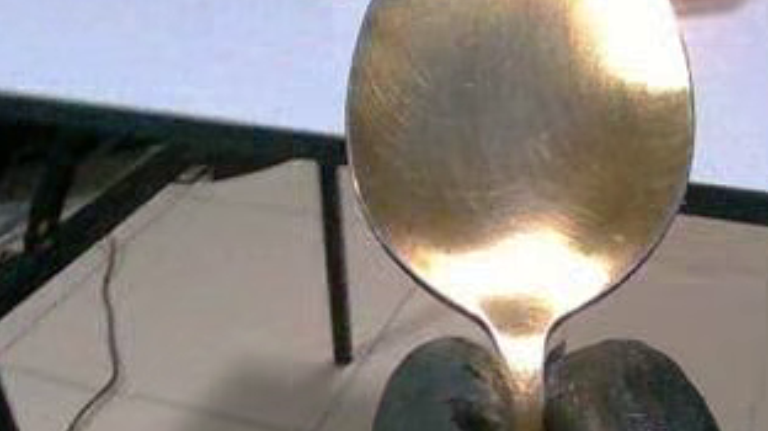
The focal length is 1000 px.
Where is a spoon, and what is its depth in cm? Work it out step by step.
Location: (518, 102)
Edges: (349, 140), (650, 249)
Span in the image = sqrt((650 - 349)**2 + (249 - 140)**2) = 320 px
Physical span ~ 3.7 cm
Depth = focal length * physical span / span in the image = 1000 * 3.7 / 320 = 11.6 cm
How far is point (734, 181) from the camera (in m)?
0.371
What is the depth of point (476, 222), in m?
0.114
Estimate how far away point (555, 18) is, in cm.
11.6
